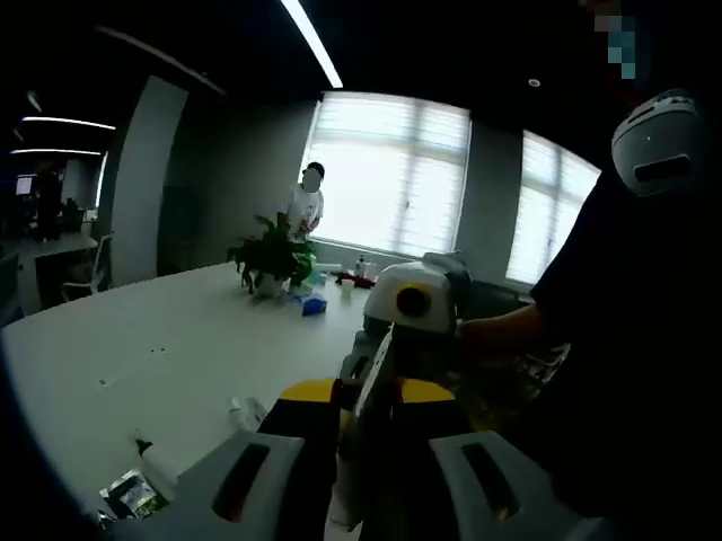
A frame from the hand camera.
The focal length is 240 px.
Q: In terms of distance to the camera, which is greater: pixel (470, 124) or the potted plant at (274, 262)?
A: Pixel (470, 124)
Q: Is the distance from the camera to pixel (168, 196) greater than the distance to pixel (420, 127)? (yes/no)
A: Yes
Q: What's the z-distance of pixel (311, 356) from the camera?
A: 0.66 meters
